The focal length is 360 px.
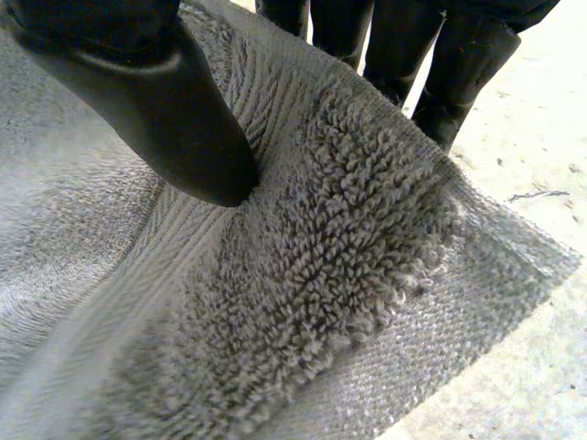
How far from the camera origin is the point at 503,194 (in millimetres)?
607

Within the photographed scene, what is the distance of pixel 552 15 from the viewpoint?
58.8 centimetres

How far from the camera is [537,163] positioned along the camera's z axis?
1.940 ft

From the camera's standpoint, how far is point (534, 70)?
595 millimetres

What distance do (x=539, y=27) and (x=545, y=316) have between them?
19.01 inches

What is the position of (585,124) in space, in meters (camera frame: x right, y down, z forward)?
(0.471, -0.148, 0.570)

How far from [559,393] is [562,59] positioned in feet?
1.80

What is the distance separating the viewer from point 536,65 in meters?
0.59

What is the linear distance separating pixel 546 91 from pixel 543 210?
197 millimetres

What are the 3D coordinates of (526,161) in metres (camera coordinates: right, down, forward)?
(0.394, -0.092, 0.596)

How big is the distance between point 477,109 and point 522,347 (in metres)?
0.41

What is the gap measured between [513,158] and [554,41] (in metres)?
0.20

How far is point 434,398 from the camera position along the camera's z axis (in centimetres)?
63.3

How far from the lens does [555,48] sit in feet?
1.92

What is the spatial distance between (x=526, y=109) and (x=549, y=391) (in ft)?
1.54

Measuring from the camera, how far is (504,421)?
0.60 metres

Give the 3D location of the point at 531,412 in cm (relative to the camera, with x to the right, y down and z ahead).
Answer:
(40.1, 32.7, 59.5)

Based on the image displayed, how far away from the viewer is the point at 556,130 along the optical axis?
58.3 centimetres
